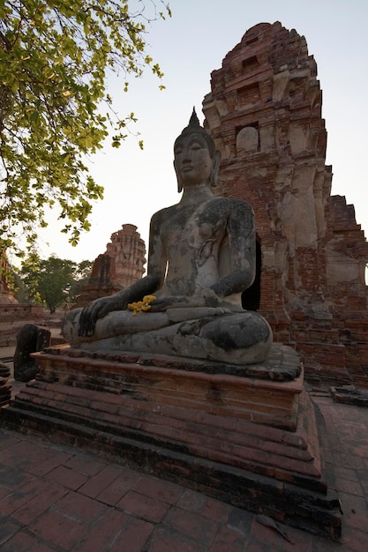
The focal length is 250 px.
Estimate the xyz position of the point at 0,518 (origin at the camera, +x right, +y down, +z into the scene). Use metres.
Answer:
(-1.03, 1.35, 1.42)

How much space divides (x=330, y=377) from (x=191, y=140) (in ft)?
17.8

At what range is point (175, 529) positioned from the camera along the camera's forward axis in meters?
1.36

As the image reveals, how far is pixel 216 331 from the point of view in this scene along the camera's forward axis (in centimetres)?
215

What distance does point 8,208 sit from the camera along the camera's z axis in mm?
4836

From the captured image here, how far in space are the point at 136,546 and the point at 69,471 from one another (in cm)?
82

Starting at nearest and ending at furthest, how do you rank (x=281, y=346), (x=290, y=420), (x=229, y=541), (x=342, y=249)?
1. (x=229, y=541)
2. (x=290, y=420)
3. (x=281, y=346)
4. (x=342, y=249)

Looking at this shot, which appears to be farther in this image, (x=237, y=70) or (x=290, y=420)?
(x=237, y=70)

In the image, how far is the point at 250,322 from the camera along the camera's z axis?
82.8 inches

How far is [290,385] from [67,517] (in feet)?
5.07

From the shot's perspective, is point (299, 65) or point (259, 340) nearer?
point (259, 340)

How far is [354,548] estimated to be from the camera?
4.28ft

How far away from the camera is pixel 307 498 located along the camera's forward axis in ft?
4.68

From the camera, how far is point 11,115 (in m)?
4.48

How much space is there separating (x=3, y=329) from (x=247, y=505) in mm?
12948

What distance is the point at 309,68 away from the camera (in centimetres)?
712

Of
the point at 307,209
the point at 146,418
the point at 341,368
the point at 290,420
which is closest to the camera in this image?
the point at 290,420

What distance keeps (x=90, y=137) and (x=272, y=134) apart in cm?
545

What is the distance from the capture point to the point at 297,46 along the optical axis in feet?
24.8

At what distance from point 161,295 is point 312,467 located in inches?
82.0

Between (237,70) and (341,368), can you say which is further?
(237,70)

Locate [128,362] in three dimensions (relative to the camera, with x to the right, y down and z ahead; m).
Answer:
(-0.52, 0.82, 2.38)

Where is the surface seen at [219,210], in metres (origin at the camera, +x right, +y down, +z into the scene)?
(0.42, -0.79, 3.03)
